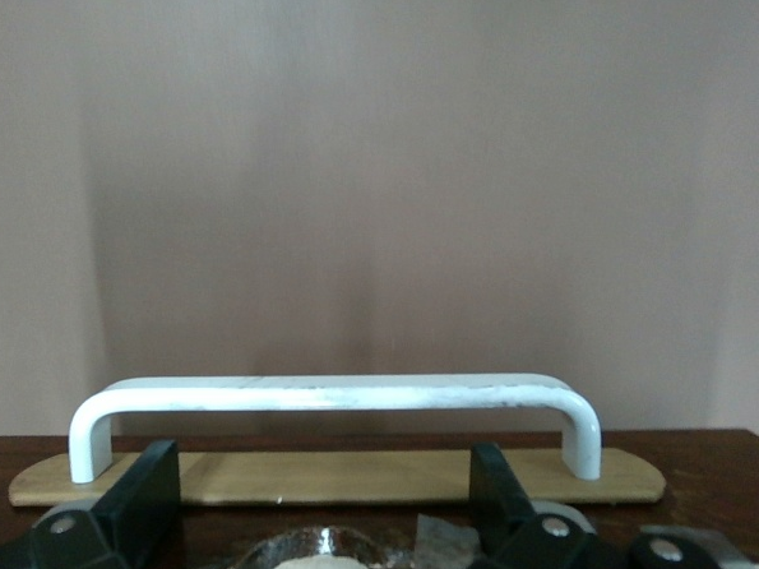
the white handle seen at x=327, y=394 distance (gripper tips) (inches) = 1.0
